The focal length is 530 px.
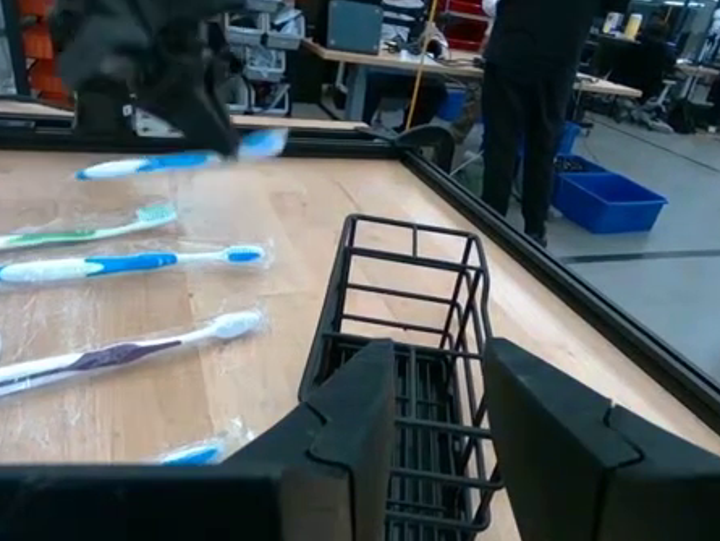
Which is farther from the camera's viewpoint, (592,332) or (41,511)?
(592,332)

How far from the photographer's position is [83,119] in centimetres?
58.5

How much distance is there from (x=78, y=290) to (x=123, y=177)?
8.40 inches

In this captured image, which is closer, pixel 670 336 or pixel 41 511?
pixel 41 511

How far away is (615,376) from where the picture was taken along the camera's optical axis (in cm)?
36.5

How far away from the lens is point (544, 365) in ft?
0.29

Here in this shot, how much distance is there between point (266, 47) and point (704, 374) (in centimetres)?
205.2

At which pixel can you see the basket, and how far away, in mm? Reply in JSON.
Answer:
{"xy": [410, 347], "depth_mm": 333}

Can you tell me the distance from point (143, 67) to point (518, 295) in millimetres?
341

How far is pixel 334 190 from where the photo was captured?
59.8cm

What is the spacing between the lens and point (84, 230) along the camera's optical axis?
0.44m

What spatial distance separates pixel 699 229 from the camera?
3.13 m

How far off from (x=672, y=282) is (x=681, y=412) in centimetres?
247.9

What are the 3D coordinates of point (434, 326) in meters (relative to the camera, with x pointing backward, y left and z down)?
(-0.390, -0.056, 0.042)

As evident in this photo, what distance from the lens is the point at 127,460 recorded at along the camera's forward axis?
256 mm

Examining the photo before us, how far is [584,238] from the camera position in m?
2.75

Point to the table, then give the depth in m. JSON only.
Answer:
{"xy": [216, 211], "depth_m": 0.507}

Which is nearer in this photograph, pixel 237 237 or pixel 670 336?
pixel 237 237

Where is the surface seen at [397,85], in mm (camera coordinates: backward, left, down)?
(-2618, -191, -935)
